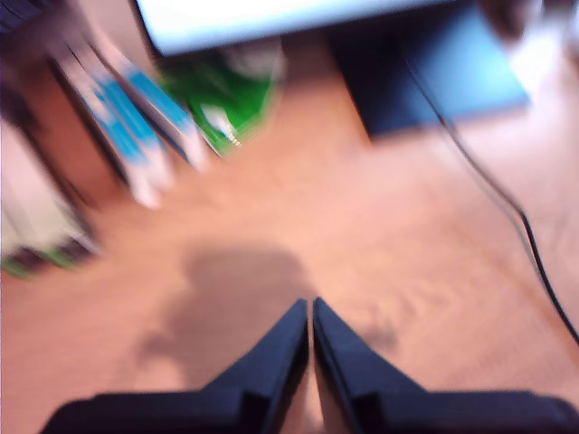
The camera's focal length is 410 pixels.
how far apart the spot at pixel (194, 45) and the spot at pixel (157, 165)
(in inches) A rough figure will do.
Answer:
Approximately 4 in.
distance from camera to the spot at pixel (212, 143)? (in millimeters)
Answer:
Approximately 411 mm.
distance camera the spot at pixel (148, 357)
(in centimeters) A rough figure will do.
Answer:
Approximately 33 cm.
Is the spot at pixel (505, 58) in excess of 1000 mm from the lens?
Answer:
No.
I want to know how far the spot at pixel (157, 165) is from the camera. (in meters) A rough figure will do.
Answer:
Approximately 0.35 m.
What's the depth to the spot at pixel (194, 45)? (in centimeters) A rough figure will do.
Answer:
Approximately 31 cm.
